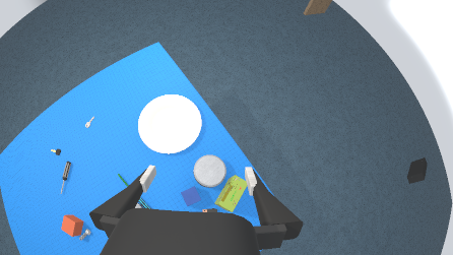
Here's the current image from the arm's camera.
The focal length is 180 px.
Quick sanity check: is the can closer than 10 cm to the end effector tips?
Nope
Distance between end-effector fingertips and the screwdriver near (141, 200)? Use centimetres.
34.7 cm
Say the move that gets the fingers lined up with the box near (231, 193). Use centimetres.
Right by 4.9 cm; down by 16.6 cm
